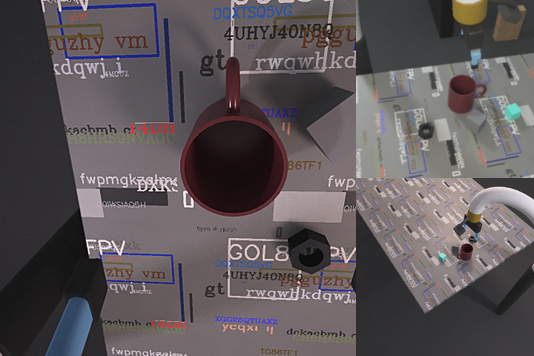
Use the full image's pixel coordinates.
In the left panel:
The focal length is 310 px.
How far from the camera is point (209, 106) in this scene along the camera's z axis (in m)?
0.29

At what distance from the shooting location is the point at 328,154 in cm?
24.6

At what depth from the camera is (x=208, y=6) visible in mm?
261

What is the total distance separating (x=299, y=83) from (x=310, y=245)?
158 millimetres

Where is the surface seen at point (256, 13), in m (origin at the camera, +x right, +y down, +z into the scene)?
(0.065, -0.137, 0.257)

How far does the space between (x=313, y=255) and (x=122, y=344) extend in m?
0.28

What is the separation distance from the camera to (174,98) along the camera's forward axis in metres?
0.29

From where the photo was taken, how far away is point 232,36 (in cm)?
26.6

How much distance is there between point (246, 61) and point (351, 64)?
89 millimetres

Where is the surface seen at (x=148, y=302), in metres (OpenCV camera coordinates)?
(-0.036, 0.154, 0.393)

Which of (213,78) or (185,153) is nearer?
(185,153)

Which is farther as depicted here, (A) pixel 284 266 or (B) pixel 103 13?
(A) pixel 284 266

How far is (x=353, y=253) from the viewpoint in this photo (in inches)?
12.86

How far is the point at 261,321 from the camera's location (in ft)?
1.25

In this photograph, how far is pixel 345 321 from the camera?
36.1cm

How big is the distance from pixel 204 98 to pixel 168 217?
133 mm

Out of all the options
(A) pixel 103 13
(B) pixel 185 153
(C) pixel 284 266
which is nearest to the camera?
(B) pixel 185 153
